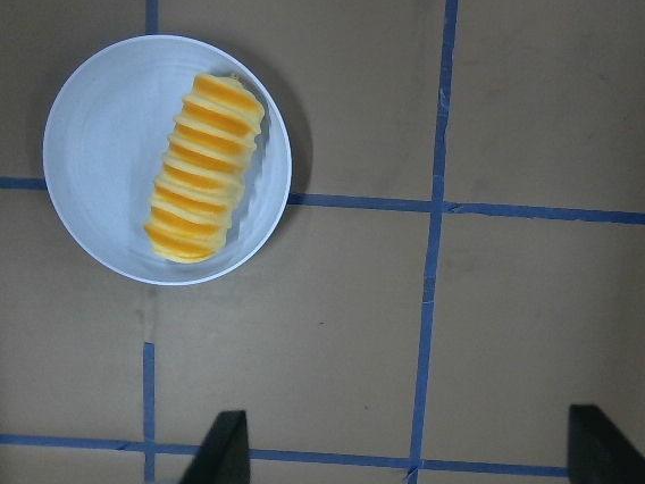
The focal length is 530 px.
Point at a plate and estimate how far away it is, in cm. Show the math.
Location: (109, 124)
Edge pixels: (167, 35), (167, 284)
Apparent span = 284 − 35 = 249 px
Real span ≈ 20.1 cm
Distance from the camera = focal length × real span ÷ apparent span = 530 × 20.1 ÷ 249 = 42.8 cm
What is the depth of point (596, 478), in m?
0.128
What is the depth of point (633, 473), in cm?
11.1
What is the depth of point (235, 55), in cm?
43.7
